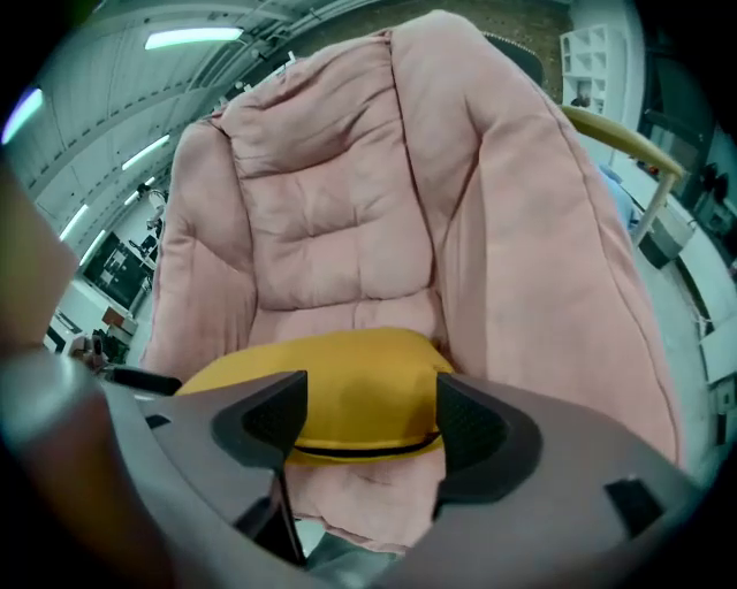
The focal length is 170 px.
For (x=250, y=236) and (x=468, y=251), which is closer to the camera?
(x=468, y=251)

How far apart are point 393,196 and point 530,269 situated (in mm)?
215

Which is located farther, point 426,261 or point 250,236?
point 250,236

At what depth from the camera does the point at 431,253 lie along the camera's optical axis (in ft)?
0.820

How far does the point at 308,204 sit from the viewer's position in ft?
0.962

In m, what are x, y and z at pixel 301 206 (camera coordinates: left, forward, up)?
(0.128, 0.295, 0.159)

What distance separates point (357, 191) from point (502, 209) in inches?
8.79

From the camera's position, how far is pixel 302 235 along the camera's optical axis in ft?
1.052

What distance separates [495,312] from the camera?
0.366ft

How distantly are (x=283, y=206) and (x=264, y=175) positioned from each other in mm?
88

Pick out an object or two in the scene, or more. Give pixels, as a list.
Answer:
- pillow (347, 392)

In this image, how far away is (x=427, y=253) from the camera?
0.251m

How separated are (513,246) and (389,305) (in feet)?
0.650

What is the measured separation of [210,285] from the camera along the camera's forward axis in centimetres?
25.5

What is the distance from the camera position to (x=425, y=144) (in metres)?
0.178

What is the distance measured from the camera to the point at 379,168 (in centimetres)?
24.1

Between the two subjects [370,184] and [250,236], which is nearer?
[370,184]

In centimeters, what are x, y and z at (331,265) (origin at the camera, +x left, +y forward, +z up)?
(7.0, 31.1, 4.7)
